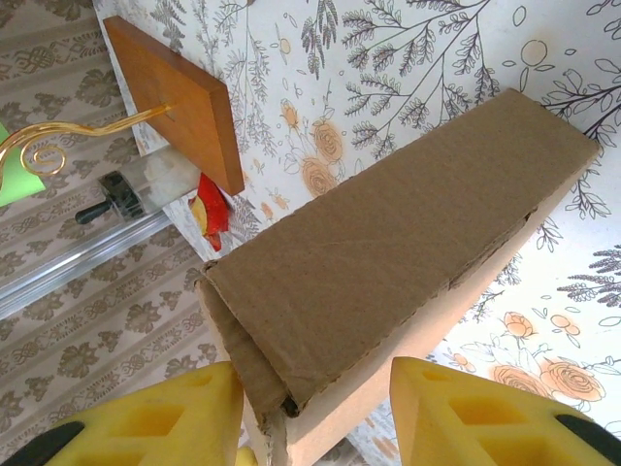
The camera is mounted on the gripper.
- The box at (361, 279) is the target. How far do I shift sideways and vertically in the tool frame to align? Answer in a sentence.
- In gripper coordinates, pointing the fingers straight at the box at (361, 279) calls for a shift of 1.0 cm right and 2.3 cm up.
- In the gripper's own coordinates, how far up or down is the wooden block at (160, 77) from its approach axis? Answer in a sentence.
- The gripper's vertical error to the wooden block at (160, 77), expressed in its own frame, is 5.4 cm up.
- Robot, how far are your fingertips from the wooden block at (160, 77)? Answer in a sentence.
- The wooden block at (160, 77) is located 36.7 cm from the end effector's fingertips.
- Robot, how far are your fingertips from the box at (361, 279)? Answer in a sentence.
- The box at (361, 279) is located 2.7 cm from the end effector's fingertips.
